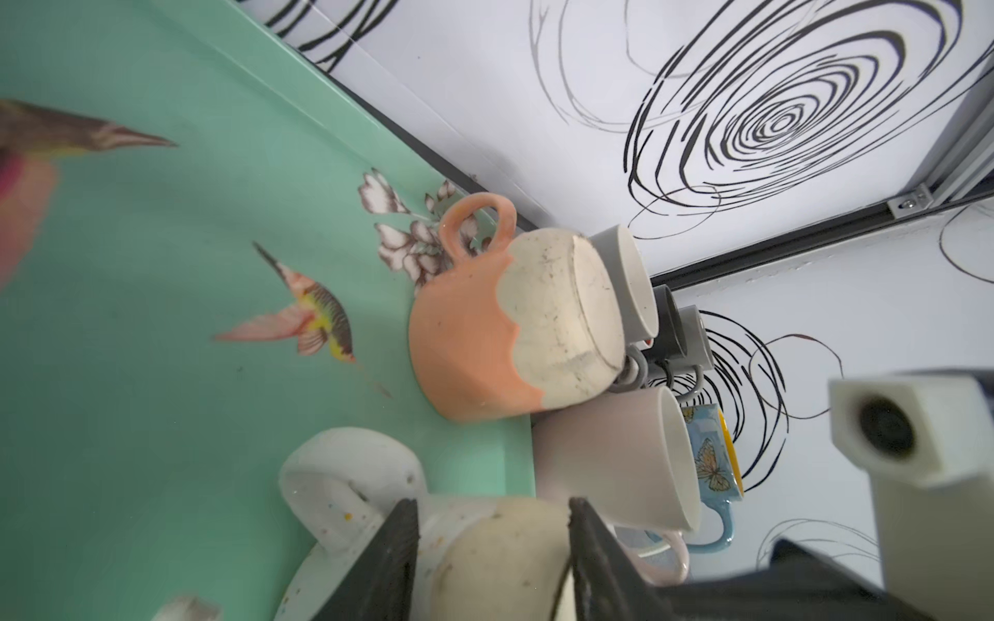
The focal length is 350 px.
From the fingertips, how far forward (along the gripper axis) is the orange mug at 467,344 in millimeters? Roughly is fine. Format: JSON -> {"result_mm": 78}
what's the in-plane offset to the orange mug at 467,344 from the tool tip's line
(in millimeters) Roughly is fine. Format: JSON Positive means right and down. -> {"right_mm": -12, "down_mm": -2}
